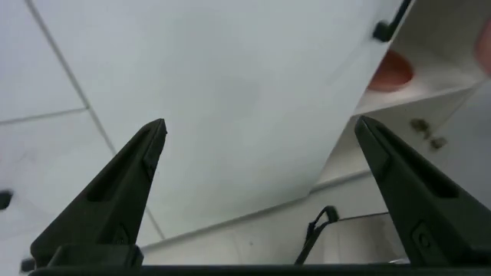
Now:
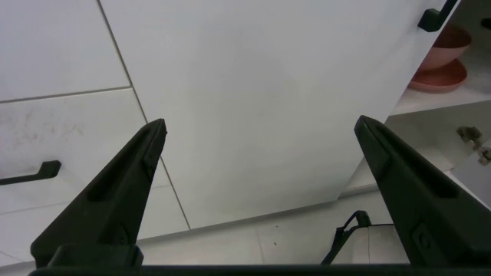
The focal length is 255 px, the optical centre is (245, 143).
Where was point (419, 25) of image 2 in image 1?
[373, 35]
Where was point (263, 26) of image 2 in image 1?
[225, 42]
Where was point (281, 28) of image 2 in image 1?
[244, 44]
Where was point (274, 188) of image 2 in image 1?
[246, 193]
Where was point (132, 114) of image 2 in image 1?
[92, 136]
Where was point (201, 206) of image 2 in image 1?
[174, 217]
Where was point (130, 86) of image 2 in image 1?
[85, 107]
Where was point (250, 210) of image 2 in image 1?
[224, 215]
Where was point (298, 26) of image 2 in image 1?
[260, 41]
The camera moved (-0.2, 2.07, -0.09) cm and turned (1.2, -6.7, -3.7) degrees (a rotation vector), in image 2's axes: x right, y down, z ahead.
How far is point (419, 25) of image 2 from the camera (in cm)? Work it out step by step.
Match in image 1: (373, 35)
Lens distortion: small
With the camera's turn undone = (373, 35) rotated by (-1.2, 6.7, 3.7) degrees = (419, 44)
Parallax in y = 44 − 25 = 19 px
Pixels from centre = 44 − 143 = -99 px
Depth = (focal length × move down − pixels from centre × move ahead) / parallax = (255 × 2.07 − (-99) × (-0.09)) / 19 = (527.85 − 8.91) / 19 = 518.94 / 19 = 27.3 cm
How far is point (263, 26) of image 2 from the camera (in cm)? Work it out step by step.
Match in image 1: (225, 42)
Lens distortion: small
With the camera's turn undone = (225, 42) rotated by (-1.2, 6.7, 3.7) degrees = (261, 48)
Parallax in y = 48 − 26 = 22 px
Pixels from centre = 48 − 143 = -95 px
Depth = (focal length × move down − pixels from centre × move ahead) / parallax = (255 × 2.07 − (-95) × (-0.09)) / 22 = (527.85 − 8.55) / 22 = 519.3 / 22 = 23.6 cm
